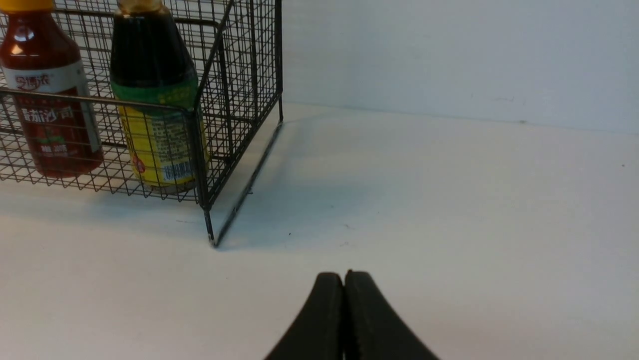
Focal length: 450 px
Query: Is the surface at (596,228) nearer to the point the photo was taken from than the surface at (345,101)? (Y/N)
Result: Y
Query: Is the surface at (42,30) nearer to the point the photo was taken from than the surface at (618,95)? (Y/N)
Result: Y
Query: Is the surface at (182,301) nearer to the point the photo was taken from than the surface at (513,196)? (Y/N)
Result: Y
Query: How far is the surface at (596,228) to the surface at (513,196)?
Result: 7.5 cm
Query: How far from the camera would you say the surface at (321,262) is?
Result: 35.6 cm
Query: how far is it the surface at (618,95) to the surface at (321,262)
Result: 42.8 cm
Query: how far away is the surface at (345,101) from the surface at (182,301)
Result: 35.7 cm
